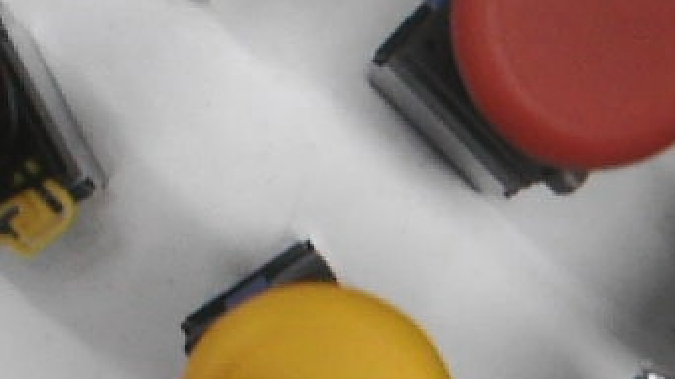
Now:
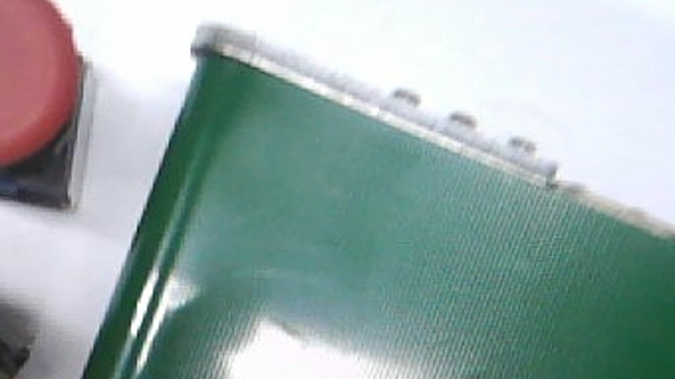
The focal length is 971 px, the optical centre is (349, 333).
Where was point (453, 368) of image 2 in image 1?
out of view
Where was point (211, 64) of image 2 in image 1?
out of view
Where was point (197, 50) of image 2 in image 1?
out of view
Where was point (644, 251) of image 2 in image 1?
out of view
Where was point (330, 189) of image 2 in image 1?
out of view
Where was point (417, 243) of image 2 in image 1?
out of view
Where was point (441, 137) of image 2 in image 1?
out of view
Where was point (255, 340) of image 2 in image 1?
out of view
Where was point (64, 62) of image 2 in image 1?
out of view
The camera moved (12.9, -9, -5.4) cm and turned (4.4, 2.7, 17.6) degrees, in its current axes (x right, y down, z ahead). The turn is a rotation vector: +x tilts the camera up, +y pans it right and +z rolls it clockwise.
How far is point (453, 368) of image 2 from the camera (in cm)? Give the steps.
Same point in image 1: out of view, so can't triangulate
Estimated depth ~ 21.0 cm
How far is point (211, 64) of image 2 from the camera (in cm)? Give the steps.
Same point in image 1: out of view, so can't triangulate
Estimated depth ~ 20.2 cm
